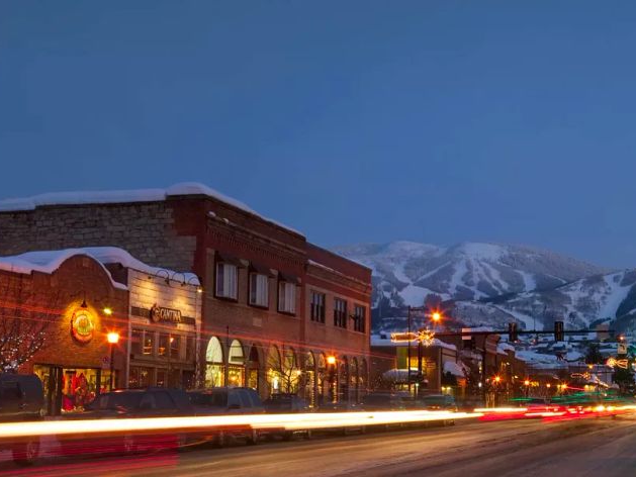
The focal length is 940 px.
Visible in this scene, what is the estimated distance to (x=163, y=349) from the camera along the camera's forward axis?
139 feet

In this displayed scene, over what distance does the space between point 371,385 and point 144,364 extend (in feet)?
123

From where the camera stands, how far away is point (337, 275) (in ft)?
207

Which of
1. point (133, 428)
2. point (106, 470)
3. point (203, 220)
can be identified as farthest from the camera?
point (203, 220)

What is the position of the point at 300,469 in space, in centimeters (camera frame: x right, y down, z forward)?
(-36, 479, 1952)

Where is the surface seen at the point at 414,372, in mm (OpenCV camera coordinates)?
(8096, 11293, 79266)

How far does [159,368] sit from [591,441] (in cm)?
1922

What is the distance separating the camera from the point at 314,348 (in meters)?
58.9

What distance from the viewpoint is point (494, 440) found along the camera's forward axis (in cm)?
3143

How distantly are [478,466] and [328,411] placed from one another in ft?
66.2

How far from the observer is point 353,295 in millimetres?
66611

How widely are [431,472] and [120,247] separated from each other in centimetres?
2987

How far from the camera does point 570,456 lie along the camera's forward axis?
24805 millimetres

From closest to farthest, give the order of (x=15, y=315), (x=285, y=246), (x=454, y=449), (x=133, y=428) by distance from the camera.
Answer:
(x=133, y=428), (x=454, y=449), (x=15, y=315), (x=285, y=246)

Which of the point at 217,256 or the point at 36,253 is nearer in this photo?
the point at 36,253

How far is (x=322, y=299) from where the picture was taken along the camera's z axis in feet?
201

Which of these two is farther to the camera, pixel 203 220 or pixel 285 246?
pixel 285 246

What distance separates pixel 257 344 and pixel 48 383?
17758mm

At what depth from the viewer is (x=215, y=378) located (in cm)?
4728

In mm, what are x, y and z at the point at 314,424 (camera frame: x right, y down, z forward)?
(-107, 6555, 33064)

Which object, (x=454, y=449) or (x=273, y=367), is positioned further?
(x=273, y=367)

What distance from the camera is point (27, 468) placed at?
1988cm

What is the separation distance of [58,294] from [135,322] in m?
5.74
